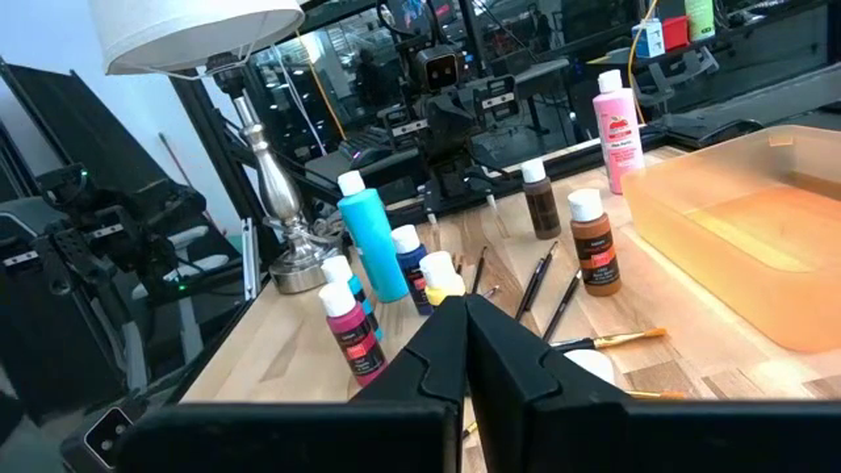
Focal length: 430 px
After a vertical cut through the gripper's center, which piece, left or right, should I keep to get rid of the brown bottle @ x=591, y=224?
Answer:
left
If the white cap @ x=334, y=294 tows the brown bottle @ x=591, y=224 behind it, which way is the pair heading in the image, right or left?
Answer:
left
